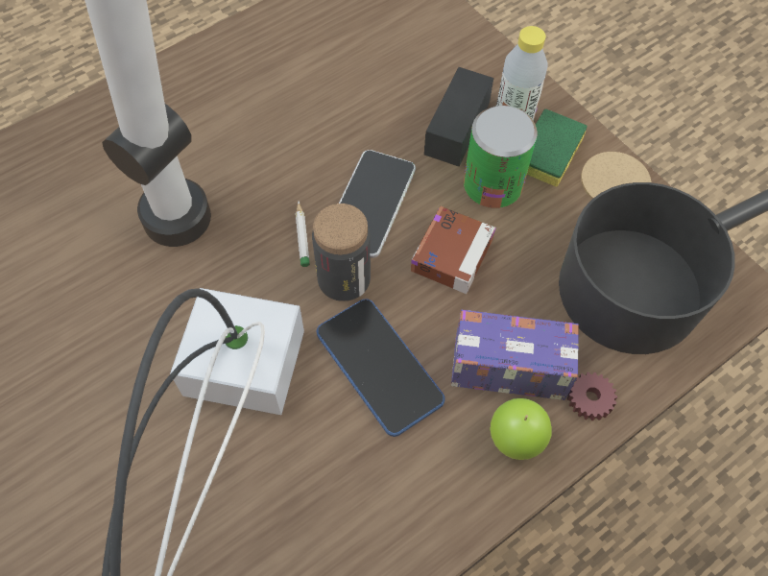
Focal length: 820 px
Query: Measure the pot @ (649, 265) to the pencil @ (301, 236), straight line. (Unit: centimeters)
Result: 41.2 cm
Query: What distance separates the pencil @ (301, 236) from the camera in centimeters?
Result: 97.3 cm
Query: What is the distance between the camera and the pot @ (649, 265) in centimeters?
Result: 96.5 cm
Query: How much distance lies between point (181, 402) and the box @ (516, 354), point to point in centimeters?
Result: 36.0 cm
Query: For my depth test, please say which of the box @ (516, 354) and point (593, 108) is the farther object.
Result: point (593, 108)
